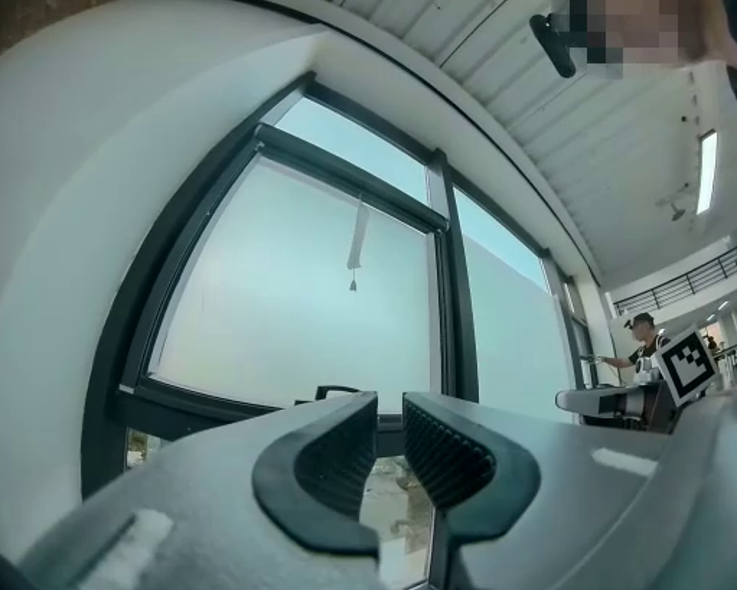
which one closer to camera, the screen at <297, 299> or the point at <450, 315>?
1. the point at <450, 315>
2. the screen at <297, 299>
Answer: 2
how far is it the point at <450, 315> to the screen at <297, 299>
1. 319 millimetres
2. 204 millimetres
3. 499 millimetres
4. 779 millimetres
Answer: 3
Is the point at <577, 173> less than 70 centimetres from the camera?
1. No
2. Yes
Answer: 1
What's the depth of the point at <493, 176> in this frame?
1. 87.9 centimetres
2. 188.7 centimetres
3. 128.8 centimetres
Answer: 3
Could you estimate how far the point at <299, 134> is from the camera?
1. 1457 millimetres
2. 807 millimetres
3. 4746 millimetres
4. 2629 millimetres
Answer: 2
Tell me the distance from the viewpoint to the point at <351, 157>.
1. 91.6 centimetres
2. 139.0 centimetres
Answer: 1
